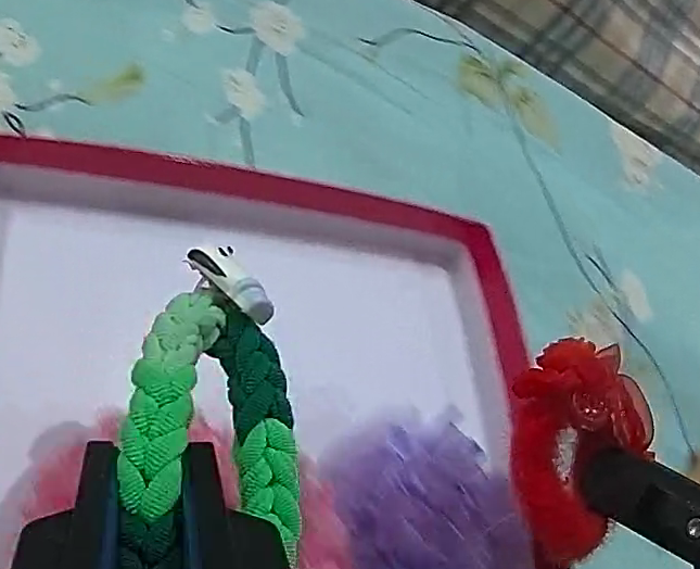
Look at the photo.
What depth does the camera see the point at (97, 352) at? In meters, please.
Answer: about 0.198 meters
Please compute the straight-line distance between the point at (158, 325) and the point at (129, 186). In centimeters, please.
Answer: about 11.3 centimeters
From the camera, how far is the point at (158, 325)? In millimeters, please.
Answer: about 125 millimeters
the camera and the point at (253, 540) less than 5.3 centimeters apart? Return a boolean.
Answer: false
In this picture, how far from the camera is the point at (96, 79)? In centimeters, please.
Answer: about 23.7 centimeters
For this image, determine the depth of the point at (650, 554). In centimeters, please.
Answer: about 29.6 centimeters
